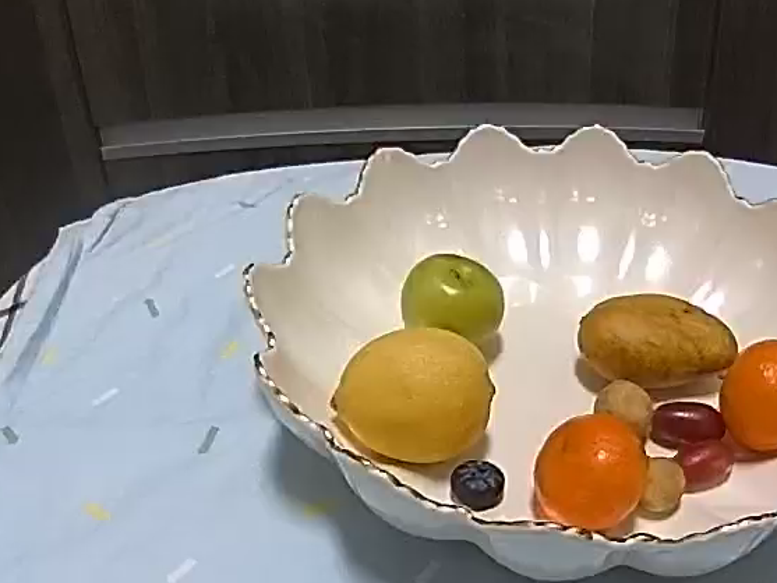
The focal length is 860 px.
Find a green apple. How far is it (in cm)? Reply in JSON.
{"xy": [447, 289], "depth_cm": 37.7}
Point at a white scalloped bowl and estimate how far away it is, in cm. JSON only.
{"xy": [579, 219], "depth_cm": 43.7}
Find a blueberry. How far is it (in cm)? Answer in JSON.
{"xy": [479, 484], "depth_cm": 33.1}
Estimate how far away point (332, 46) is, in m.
0.713
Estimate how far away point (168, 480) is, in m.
0.366
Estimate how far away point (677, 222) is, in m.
0.418
